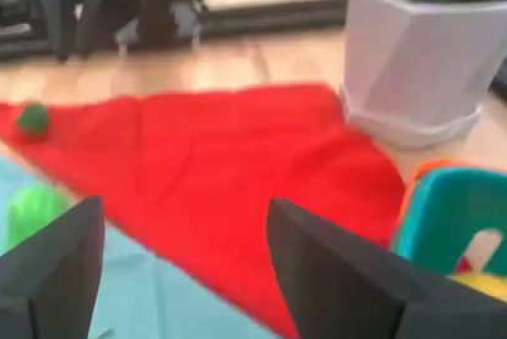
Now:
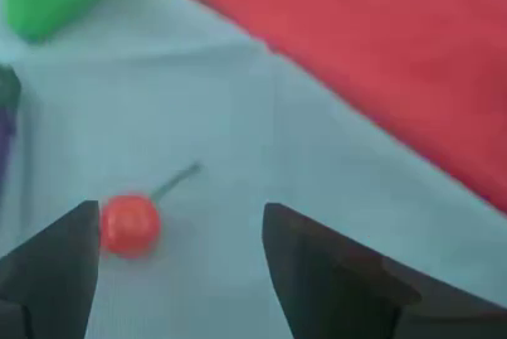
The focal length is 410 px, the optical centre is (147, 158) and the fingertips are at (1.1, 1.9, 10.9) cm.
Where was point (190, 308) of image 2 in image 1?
out of view
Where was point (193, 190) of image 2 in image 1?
out of view
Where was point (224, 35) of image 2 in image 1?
[130, 250]
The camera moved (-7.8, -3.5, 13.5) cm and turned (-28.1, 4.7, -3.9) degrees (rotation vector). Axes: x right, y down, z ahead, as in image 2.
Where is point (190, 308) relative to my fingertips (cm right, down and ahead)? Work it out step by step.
Same point in image 1: out of view, so can't triangulate
Depth by eye ≈ 15.7 cm
Right of the camera = (x - centre x) × depth / focal length = (190 - 147) × 15.7 / 410 = 1.6 cm
Down from the camera = (y - centre y) × depth / focal length = (308 - 158) × 15.7 / 410 = 5.7 cm
From the fingertips = (right, down, depth) - fingertips = (1.6, 5.7, 15.7) - (1.1, 1.9, 10.9) = (0.5, 3.8, 4.8) cm
Between the fingers? no
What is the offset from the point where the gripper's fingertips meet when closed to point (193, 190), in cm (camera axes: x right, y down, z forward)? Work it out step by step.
Same point in image 1: out of view, so can't triangulate
Depth by eye ≈ 17.5 cm
Right of the camera = (x - centre x) × depth / focal length = (193 - 147) × 17.5 / 410 = 2.0 cm
Down from the camera = (y - centre y) × depth / focal length = (190 - 158) × 17.5 / 410 = 1.4 cm
From the fingertips = (right, down, depth) - fingertips = (2.0, 1.4, 17.5) - (1.1, 1.9, 10.9) = (0.9, -0.5, 6.6) cm
Between the fingers? no
